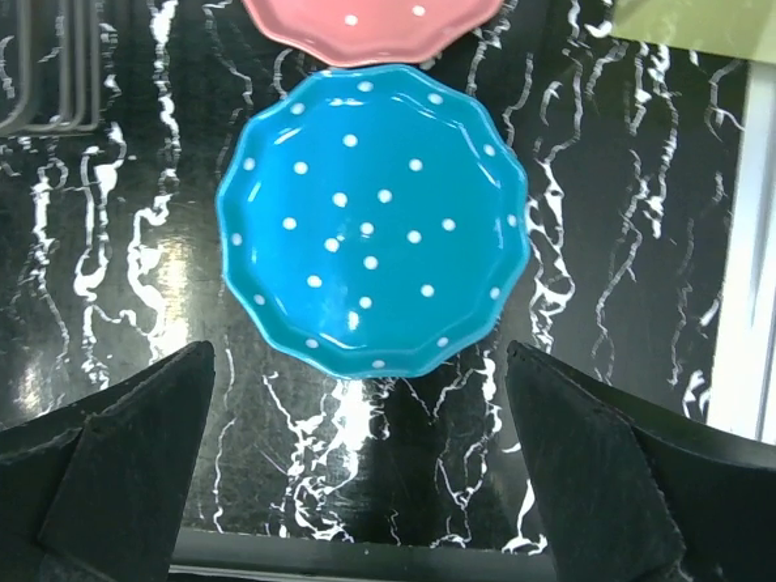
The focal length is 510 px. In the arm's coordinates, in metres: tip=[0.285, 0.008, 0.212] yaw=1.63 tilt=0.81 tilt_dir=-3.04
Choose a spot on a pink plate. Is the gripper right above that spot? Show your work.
Pink plate: pixel (350, 15)
Spot straight below the gripper: (373, 295)
Error right in the image ≈ -0.012 m
Error up in the image ≈ 0.180 m
Image right, in the arm's axes = (cos(yaw), sin(yaw)) = (cos(1.63), sin(1.63)) = (-0.059, 0.998)
Image up, in the arm's axes = (-sin(yaw), cos(yaw)) = (-0.998, -0.059)
Move = error right × image right + error up × image up = -0.012 × (-0.059, 0.998) + 0.180 × (-0.998, -0.059) = (-0.179, -0.023) m
New position = tip + move = (0.285, 0.008) + (-0.179, -0.023) = (0.106, -0.015) m
Distance to move = √((-0.179)² + (-0.023)²) = 0.180 m
Lined up (within 0.02 m)? 0.180 ≥ 0.02, so no
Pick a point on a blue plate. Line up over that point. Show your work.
Blue plate: pixel (371, 202)
Spot straight below the gripper: (373, 295)
Error right in the image ≈ 0.000 m
Error up in the image ≈ 0.061 m
Image right, in the arm's axes = (cos(yaw), sin(yaw)) = (cos(1.63), sin(1.63)) = (-0.059, 0.998)
Image up, in the arm's axes = (-sin(yaw), cos(yaw)) = (-0.998, -0.059)
Move = error right × image right + error up × image up = 0.000 × (-0.059, 0.998) + 0.061 × (-0.998, -0.059) = (-0.061, -0.004) m
New position = tip + move = (0.285, 0.008) + (-0.061, -0.004) = (0.224, 0.004) m
Distance to move = √((-0.061)² + (-0.004)²) = 0.061 m
Already lined up (within 0.02 m)? 0.061 ≥ 0.02, so no
